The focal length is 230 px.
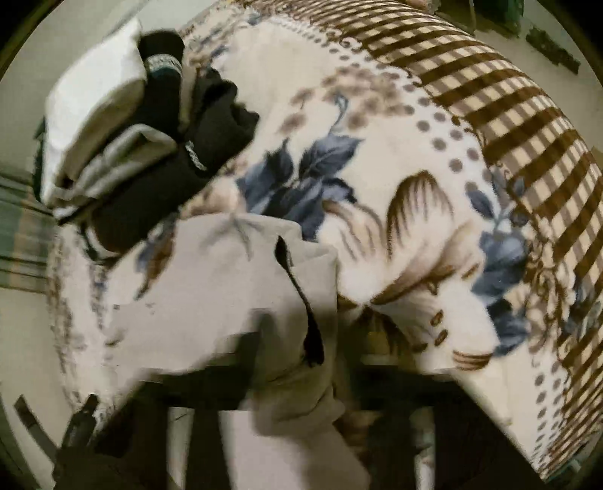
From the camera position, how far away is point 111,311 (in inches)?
11.54

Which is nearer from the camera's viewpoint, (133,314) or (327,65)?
(327,65)

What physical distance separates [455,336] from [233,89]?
1.042 feet

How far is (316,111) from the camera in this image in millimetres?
186

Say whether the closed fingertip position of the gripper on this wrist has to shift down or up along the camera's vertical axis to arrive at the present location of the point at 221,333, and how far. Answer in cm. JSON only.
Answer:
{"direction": "down", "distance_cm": 3.1}

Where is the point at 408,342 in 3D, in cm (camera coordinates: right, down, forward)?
(7.4, 6.0, 14.0)

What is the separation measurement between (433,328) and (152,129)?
0.291 meters

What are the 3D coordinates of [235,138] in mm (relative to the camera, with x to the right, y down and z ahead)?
(-65, -117, 205)

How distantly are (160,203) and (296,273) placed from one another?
19.4 cm

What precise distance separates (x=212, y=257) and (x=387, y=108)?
0.665 feet

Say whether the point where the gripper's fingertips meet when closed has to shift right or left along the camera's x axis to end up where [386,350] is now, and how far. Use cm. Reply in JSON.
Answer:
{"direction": "right", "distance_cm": 5.8}

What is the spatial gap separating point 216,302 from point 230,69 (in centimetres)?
35.0

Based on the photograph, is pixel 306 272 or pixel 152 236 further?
pixel 152 236

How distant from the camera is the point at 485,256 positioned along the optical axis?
124 mm

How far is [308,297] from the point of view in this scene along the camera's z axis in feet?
0.512

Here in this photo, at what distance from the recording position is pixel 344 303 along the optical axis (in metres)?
0.159

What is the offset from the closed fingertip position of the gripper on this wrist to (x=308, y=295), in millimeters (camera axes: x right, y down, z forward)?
(4, -9, 28)

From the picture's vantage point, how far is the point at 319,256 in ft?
0.547

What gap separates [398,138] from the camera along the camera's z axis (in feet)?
0.508

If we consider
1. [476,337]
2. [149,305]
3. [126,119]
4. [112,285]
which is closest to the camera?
[476,337]

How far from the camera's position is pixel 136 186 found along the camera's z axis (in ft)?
0.719

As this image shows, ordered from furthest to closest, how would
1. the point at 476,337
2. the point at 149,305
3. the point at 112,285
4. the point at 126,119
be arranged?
the point at 112,285, the point at 149,305, the point at 126,119, the point at 476,337

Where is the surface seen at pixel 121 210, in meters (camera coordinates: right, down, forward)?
(-0.232, -0.059, 0.232)

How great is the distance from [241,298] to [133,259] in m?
0.220

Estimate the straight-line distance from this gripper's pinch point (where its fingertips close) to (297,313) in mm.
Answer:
23

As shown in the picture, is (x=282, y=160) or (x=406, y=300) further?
(x=282, y=160)

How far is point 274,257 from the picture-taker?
172 mm
